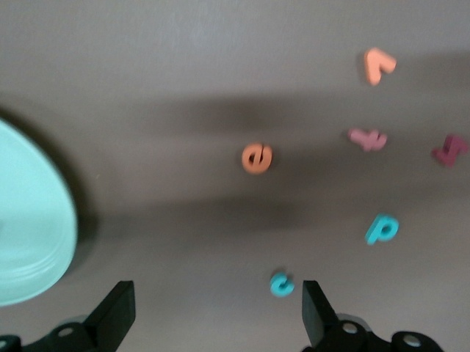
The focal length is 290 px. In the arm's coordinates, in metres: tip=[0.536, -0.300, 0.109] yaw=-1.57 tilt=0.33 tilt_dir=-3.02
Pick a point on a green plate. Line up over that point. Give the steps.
Green plate: at (38, 216)
Going straight down, the gripper lands at: (220, 195)
Error right in the picture ~ -0.166 m
Error up in the picture ~ -0.009 m
Picture right, in the arm's axes = (cos(yaw), sin(yaw)) = (cos(-1.57), sin(-1.57)) = (0.001, -1.000)
Picture up, in the arm's axes = (-sin(yaw), cos(yaw)) = (1.000, 0.001)
Move = error right * picture right + error up * picture up = -0.166 * (0.001, -1.000) + (-0.009) * (1.000, 0.001) = (-0.009, 0.166) m
New position = tip + move = (0.536, -0.300) + (-0.009, 0.166) = (0.527, -0.134) m
Length of the move = sqrt((-0.009)**2 + 0.166**2) = 0.166 m
Lined up before the move (within 0.02 m)? 0.166 >= 0.02, so no
